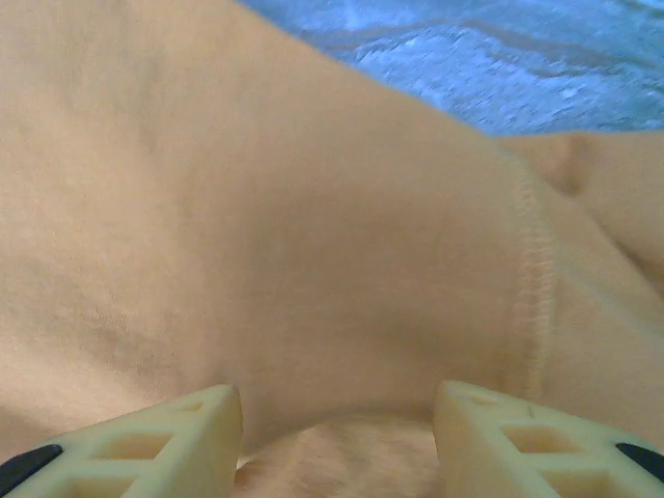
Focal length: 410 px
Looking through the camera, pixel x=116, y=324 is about 0.116m away.
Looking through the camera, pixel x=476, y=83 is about 0.121m away.
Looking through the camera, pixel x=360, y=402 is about 0.110m away.
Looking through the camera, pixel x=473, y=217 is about 0.117m away.
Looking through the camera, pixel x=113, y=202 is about 0.119m away.
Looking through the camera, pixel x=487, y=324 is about 0.111m away.
